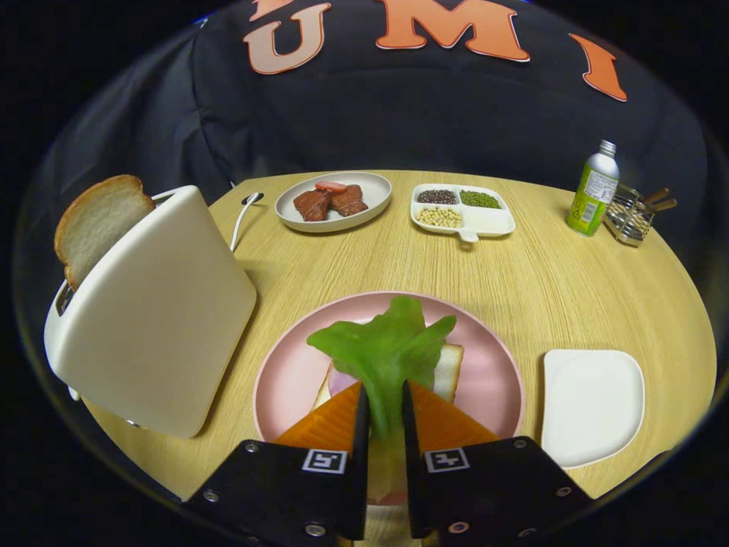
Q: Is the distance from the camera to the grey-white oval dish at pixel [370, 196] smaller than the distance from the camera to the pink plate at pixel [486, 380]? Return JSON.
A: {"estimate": false}
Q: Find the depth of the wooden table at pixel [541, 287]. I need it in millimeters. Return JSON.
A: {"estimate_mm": 244}
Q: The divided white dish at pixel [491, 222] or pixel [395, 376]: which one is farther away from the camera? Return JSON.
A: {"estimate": "divided white dish at pixel [491, 222]"}
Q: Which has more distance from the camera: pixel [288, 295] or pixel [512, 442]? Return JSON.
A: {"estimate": "pixel [288, 295]"}
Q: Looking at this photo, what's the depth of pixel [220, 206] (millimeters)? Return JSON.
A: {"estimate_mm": 538}
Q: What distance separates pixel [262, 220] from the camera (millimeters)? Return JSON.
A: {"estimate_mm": 437}
